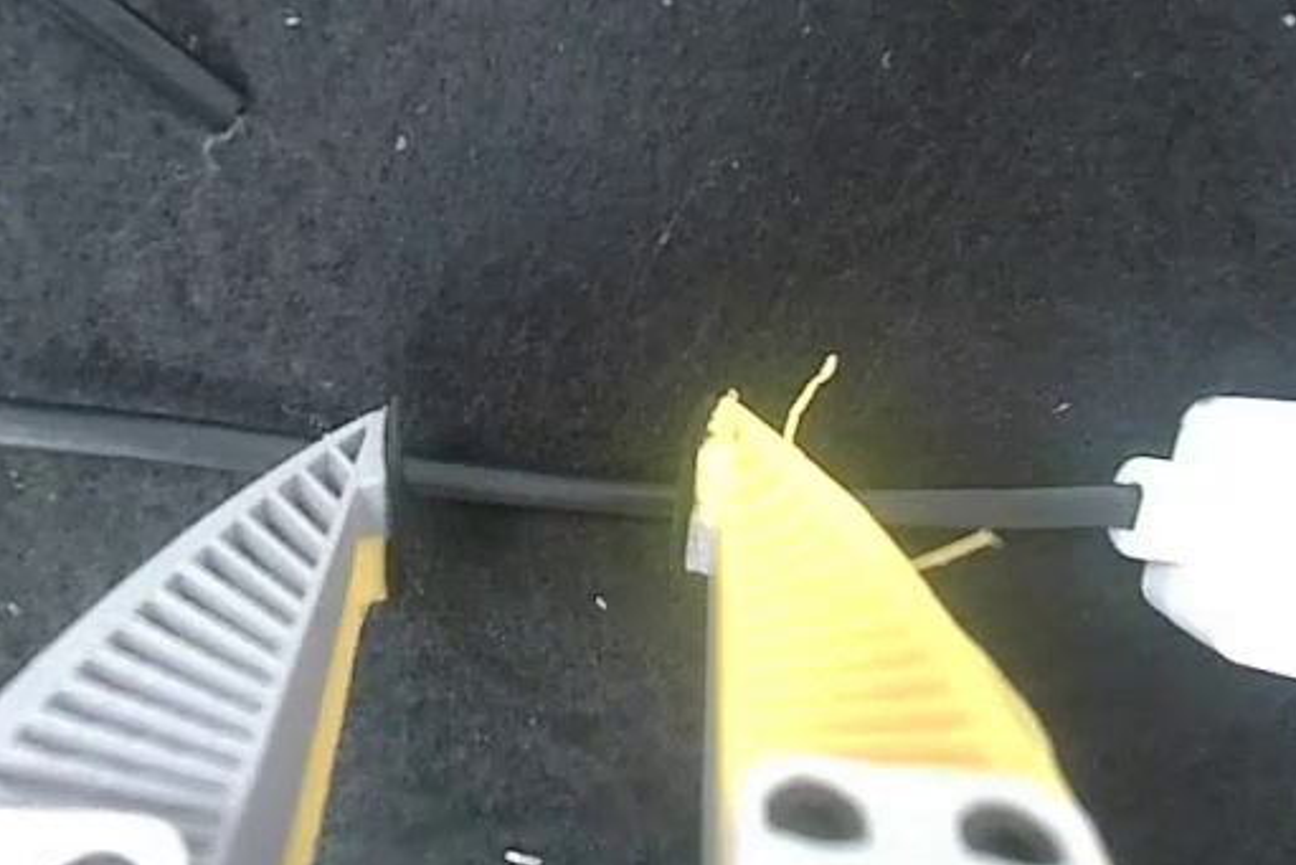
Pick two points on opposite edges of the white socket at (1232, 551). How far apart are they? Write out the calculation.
Real size ≈ 3.0 cm
Endpoints: (1232, 396), (1232, 660)
Apparent size = 660 - 396 = 264 px
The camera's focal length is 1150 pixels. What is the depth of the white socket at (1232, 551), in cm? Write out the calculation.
Depth = focal length * real size / apparent size = 1150 * 3.0 / 264 = 13.1 cm
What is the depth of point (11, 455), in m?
0.132
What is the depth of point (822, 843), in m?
0.073
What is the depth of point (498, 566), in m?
0.139
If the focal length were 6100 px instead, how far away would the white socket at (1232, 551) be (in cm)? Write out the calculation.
Depth = focal length * real size / apparent size = 6100 * 3.0 / 264 = 69.3 cm
